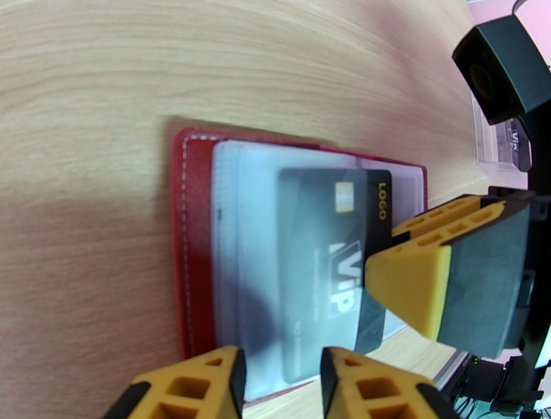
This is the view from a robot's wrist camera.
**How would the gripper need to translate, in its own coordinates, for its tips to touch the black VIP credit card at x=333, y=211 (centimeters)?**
right 1.8, up 3.7, forward 3.6

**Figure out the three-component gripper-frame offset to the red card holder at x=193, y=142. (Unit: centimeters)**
left 2.7, up 6.6, forward 2.5

